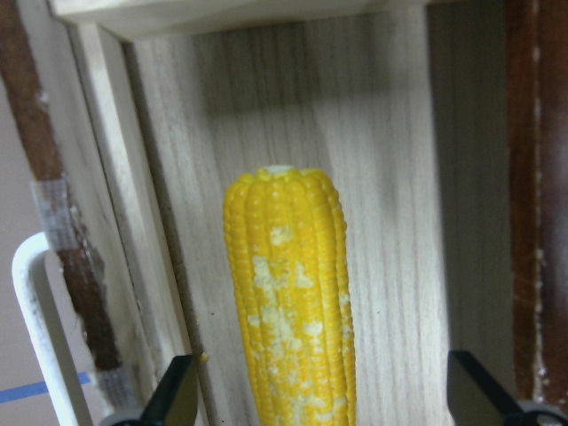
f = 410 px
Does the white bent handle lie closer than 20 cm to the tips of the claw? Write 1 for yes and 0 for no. 1
